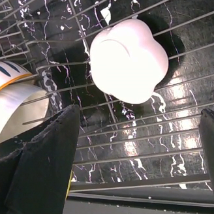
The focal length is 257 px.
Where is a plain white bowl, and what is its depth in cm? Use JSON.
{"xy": [128, 59], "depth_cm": 26.2}
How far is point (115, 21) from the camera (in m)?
0.329
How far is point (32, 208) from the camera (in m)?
0.087
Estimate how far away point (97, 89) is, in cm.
37.2
